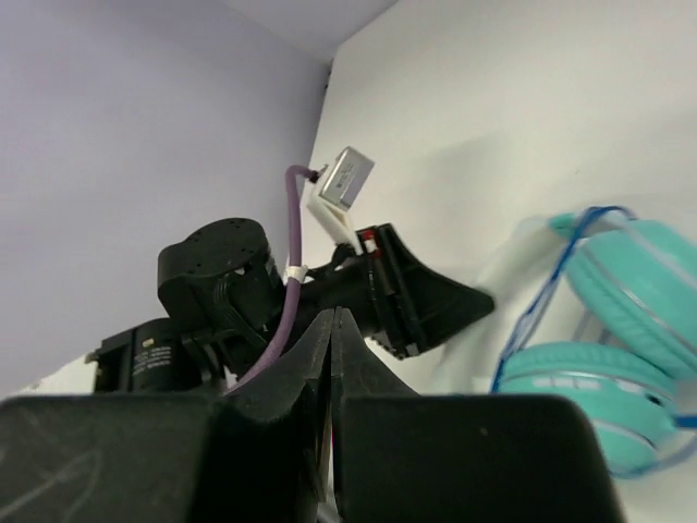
[INFO] jaw tip to the headphones distance: 15.3 centimeters
